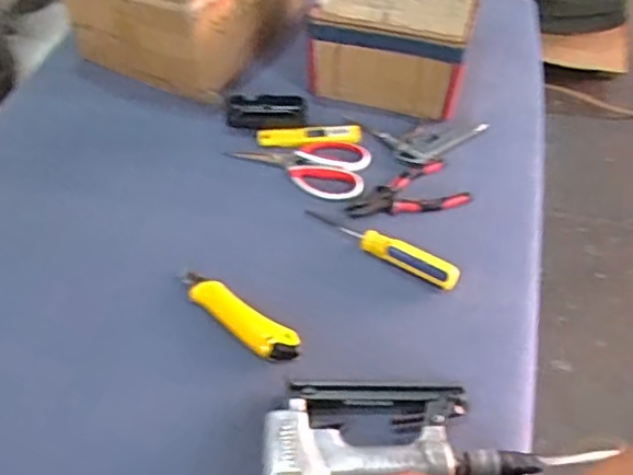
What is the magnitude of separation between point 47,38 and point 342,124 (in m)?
1.23

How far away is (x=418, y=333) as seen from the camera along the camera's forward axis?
26.59 inches

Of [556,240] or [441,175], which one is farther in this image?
[556,240]

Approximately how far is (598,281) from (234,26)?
121.1 centimetres

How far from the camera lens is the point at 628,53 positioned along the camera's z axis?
221.9 cm

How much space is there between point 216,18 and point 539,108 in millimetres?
460

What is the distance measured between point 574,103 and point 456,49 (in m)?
1.41

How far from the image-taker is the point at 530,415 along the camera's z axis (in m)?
0.63

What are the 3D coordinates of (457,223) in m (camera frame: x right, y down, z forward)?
(0.172, -0.017, 0.768)

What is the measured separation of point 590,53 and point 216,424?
79.49 inches

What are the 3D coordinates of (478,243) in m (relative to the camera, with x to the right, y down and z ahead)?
(0.191, 0.007, 0.746)

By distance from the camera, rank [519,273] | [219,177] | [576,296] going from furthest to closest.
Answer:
1. [576,296]
2. [219,177]
3. [519,273]

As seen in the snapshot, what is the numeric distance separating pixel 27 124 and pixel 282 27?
0.40 m

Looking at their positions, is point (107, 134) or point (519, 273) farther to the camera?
point (107, 134)

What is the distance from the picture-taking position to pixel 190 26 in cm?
81.3

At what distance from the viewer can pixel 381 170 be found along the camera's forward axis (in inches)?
32.09

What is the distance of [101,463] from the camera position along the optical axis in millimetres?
603

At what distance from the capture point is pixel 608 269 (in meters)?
1.67

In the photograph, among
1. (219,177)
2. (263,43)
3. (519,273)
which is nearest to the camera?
(519,273)

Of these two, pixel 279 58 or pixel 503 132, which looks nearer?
pixel 503 132

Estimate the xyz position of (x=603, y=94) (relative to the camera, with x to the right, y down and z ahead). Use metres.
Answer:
(0.941, -0.468, 2.063)

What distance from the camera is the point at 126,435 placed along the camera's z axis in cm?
62.0

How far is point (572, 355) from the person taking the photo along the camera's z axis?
1.50 m
